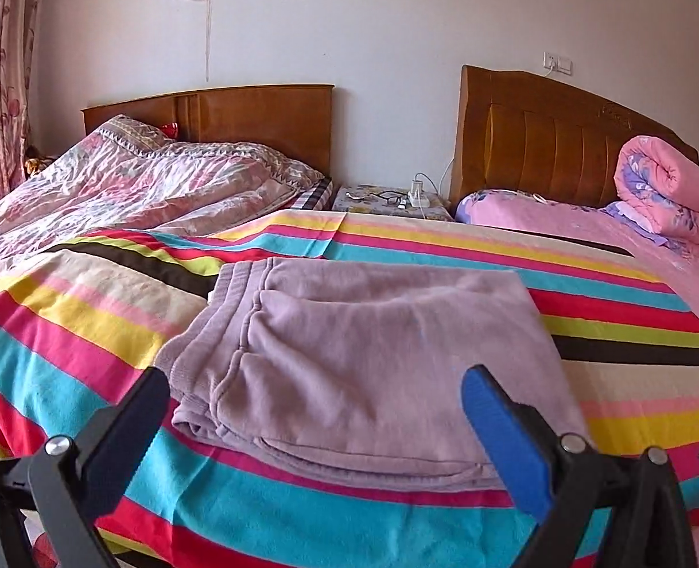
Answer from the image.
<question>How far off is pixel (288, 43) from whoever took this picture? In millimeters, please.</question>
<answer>1398 mm</answer>
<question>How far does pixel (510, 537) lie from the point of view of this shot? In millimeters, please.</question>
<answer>175 mm</answer>
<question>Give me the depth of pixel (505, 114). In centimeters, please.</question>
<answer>138.7 cm</answer>
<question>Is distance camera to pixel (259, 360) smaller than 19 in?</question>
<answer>yes</answer>
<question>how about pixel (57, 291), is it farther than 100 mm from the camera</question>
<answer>yes</answer>
